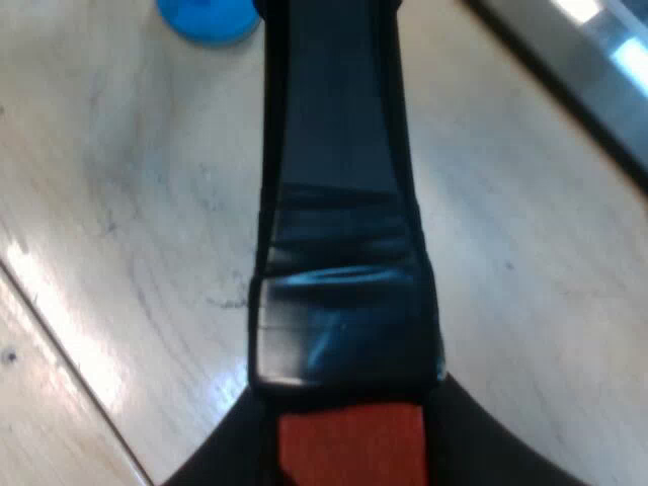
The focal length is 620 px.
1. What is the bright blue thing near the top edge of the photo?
It is a smooth, rounded blue object that looks like a cap or disc, partly cut off by the edge.
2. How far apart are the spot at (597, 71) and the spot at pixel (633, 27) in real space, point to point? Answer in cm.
Somewhere around 2.0 cm.
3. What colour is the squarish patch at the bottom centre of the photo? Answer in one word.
Red
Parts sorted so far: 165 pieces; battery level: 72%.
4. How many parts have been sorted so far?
165 pieces
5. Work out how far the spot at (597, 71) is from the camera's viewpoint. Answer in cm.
25.9 cm from the camera.
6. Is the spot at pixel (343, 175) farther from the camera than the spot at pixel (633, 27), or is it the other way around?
The farther one is the spot at pixel (633, 27).
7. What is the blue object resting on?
A pale, scuffed surface
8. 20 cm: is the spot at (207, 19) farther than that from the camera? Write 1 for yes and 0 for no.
1
